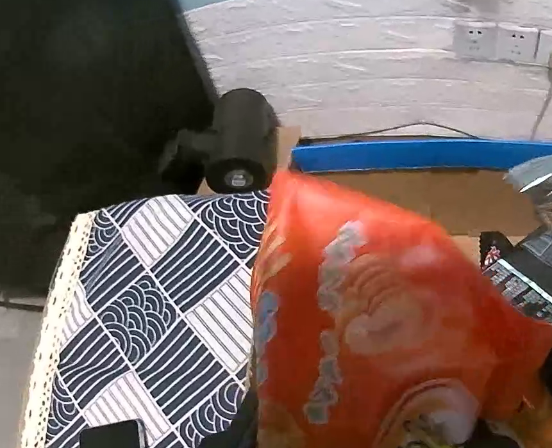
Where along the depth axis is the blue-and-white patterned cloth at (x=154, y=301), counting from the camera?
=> 36.2 cm
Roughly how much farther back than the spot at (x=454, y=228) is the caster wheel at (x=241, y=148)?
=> 42.1 cm
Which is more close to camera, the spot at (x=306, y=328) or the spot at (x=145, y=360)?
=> The spot at (x=306, y=328)
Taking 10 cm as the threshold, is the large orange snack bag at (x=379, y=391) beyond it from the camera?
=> No
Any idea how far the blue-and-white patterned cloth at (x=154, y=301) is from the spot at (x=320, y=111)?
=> 62.5 cm
